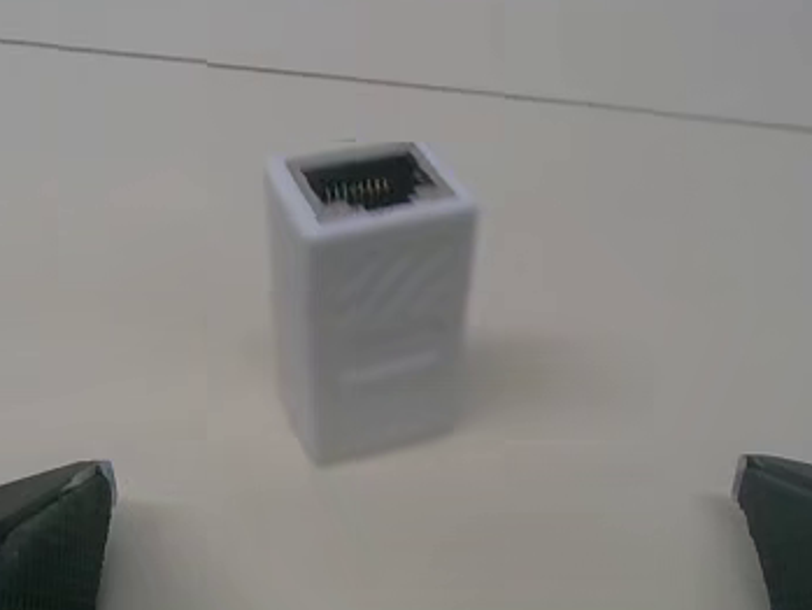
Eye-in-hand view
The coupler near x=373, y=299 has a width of 2.4cm.
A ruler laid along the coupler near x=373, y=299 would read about 4.0cm.
